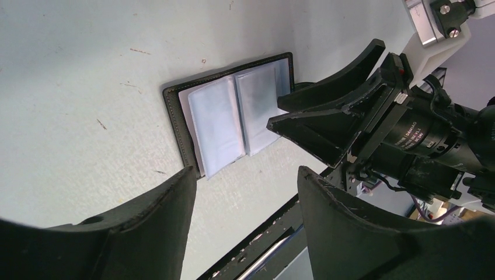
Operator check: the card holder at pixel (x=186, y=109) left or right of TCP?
Aligning the TCP with the card holder at pixel (x=186, y=109) requires a shift to the left.
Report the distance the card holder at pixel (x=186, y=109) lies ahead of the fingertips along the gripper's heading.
The forward offset of the card holder at pixel (x=186, y=109) from the gripper's fingertips along the approach axis is 95 millimetres.
